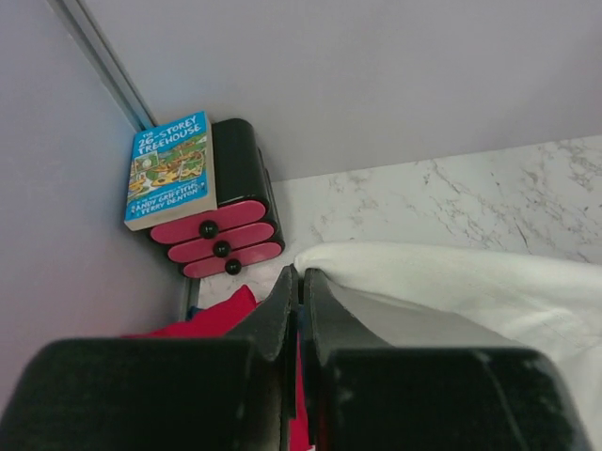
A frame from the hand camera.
Along the camera's viewing axis, the spot at pixel (291, 48) is twenty-two inches out.
Of the spot at pixel (422, 47) and the spot at pixel (468, 150), the one farther from the camera is the spot at pixel (468, 150).
Relative to the camera, the spot at pixel (535, 175) sits at a depth of twenty-eight inches.
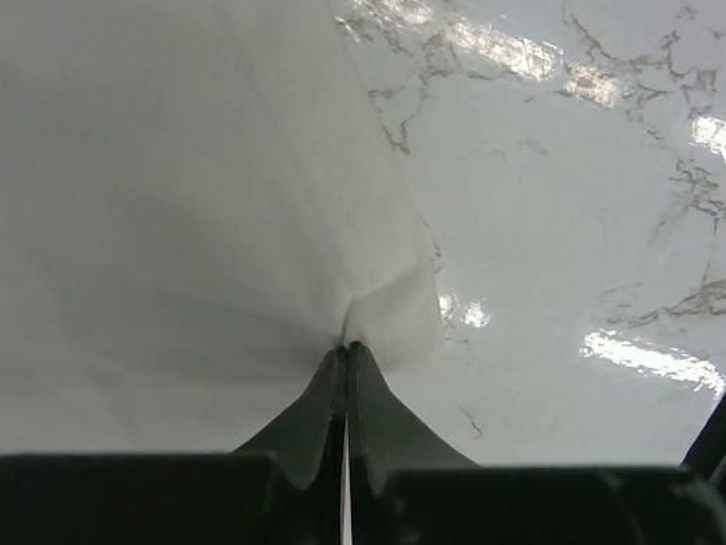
Along the camera's viewing axis, the spot at pixel (620, 25) is five inches out.
Relative to the camera, the spot at pixel (555, 173) sits at a depth of six inches.
